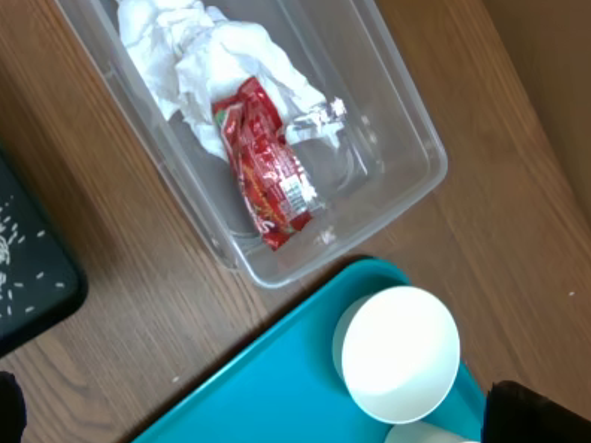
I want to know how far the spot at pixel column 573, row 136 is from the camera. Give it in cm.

54.2cm

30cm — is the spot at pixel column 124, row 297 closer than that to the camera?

Nope

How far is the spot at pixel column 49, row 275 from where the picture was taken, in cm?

37.1cm

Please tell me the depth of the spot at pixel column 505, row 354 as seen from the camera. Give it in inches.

21.3in

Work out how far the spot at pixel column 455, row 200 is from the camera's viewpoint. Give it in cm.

52.2cm

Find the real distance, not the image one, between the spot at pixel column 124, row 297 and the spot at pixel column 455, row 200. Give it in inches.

13.6in

